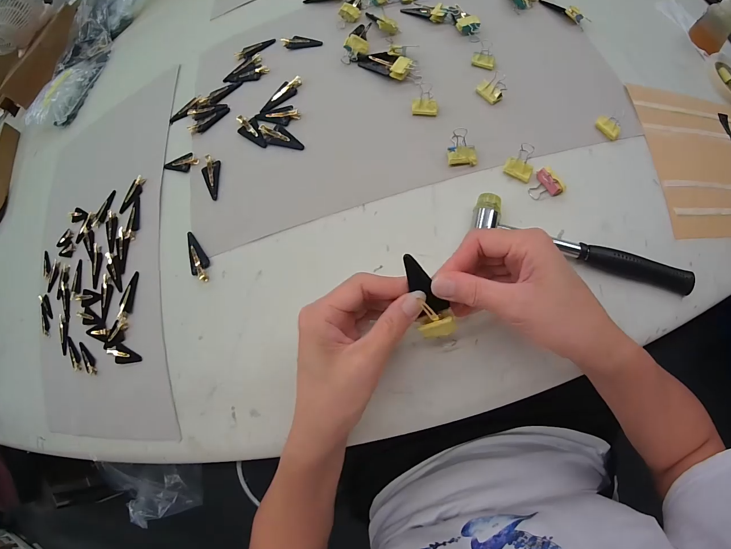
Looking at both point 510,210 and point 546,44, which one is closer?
point 510,210

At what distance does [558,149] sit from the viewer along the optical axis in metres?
0.301

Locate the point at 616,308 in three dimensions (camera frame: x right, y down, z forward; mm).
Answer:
(227, 32, 258)

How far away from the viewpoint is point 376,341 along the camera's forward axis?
0.746 feet

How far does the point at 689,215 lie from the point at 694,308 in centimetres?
10.4

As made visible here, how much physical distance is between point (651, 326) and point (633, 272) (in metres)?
0.057

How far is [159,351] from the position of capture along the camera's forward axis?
0.339 m

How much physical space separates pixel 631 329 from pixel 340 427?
0.881 feet

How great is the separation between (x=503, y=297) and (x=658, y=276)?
195 millimetres

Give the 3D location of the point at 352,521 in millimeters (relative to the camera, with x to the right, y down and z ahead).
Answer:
(-28, 364, 426)

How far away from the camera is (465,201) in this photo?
309 mm

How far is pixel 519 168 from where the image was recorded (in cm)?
29.4

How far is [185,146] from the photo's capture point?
0.393m

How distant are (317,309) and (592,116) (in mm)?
347

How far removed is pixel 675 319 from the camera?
0.243 m

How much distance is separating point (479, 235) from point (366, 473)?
0.365m

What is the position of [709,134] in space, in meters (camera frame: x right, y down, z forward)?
(0.442, -0.183, 0.259)

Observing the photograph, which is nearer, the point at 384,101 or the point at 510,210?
the point at 510,210

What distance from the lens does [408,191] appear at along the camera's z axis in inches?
12.63

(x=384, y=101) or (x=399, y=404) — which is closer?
(x=399, y=404)

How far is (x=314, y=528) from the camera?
26.9 centimetres
